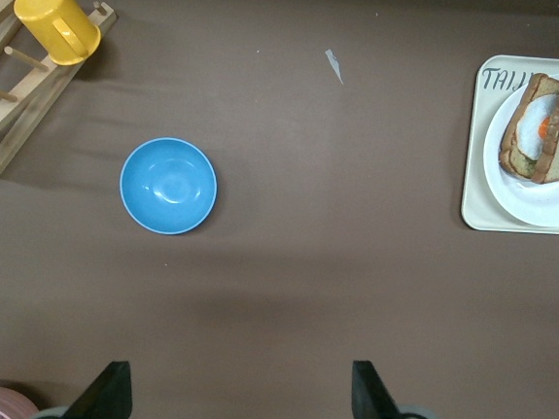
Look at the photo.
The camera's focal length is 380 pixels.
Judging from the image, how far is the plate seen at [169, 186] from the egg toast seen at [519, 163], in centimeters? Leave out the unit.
52.9
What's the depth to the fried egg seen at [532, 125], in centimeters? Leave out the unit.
54.8
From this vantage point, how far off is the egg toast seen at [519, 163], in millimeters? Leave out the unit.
563
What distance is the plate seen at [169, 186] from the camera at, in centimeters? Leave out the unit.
56.7
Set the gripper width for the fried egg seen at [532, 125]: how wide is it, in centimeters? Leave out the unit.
3.7
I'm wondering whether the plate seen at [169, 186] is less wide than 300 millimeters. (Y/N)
Y
